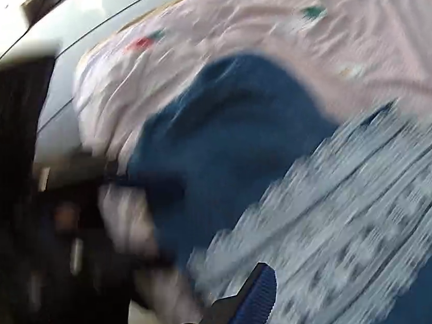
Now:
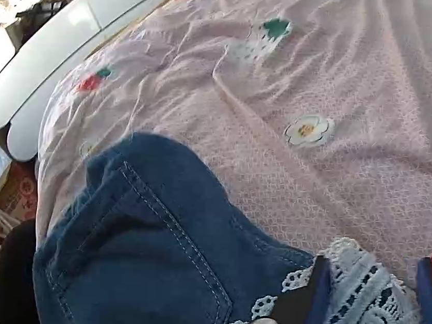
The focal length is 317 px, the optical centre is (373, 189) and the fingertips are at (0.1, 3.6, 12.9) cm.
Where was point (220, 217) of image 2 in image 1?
[306, 102]
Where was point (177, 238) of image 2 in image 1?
[277, 111]
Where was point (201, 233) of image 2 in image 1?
[295, 107]
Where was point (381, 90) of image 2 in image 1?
[393, 52]
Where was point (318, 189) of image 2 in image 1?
[360, 99]
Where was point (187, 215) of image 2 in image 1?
[286, 98]
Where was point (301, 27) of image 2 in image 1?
[331, 13]
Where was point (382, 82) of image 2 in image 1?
[393, 48]
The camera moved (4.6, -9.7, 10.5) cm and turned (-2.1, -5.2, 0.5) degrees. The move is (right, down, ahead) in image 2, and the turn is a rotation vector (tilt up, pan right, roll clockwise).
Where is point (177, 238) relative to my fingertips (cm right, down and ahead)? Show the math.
Match in image 1: (277, 111)
Lens distortion: too large to triangulate
Estimated depth ≈ 13.7 cm
Right of the camera ≈ -9.9 cm
Down from the camera ≈ 2.5 cm
Offset = (right, down, depth) - fingertips = (-9.9, 2.5, 13.7) - (0.1, 3.6, 12.9) = (-10.0, -1.1, 0.8) cm
Between the fingers? no
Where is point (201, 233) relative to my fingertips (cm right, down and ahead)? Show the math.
Match in image 1: (295, 107)
Lens distortion: too large to triangulate
Estimated depth ≈ 13.9 cm
Right of the camera ≈ -8.5 cm
Down from the camera ≈ 2.2 cm
Offset = (right, down, depth) - fingertips = (-8.5, 2.2, 13.9) - (0.1, 3.6, 12.9) = (-8.6, -1.4, 1.0) cm
Between the fingers? no
